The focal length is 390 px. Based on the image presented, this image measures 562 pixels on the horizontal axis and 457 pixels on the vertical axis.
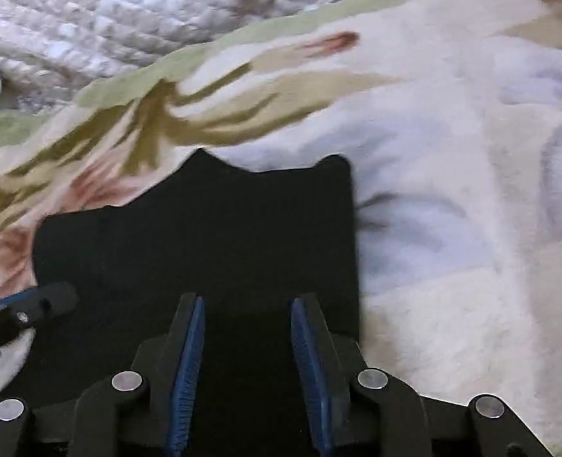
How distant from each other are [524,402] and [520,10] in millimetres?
261

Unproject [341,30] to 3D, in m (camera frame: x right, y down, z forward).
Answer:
(0.059, -0.181, 0.328)

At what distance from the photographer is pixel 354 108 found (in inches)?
9.72

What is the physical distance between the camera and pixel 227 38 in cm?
40.3

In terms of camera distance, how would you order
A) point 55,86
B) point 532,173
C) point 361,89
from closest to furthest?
point 532,173 → point 361,89 → point 55,86

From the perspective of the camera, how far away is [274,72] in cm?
30.6

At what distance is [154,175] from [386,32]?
23.5cm

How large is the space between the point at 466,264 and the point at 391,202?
54 mm

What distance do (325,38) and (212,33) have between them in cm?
19.0

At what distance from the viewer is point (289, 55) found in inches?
12.60

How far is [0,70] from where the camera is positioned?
1.642ft

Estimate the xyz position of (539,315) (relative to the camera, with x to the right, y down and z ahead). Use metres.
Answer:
(0.108, 0.037, 0.134)

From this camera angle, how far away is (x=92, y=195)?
0.330 m

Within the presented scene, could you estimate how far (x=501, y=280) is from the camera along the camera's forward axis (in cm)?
15.2

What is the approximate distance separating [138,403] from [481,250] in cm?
15.4

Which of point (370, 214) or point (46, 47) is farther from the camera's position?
point (46, 47)

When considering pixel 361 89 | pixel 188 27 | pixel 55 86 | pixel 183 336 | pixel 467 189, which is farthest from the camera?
pixel 55 86

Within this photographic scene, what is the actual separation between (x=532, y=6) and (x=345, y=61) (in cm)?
16.5

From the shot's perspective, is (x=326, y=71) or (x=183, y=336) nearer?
(x=183, y=336)

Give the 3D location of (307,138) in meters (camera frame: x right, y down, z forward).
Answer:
(0.018, -0.059, 0.252)

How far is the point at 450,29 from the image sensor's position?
253 mm

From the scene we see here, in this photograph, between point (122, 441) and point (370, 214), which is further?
point (370, 214)

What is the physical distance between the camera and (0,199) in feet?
1.270
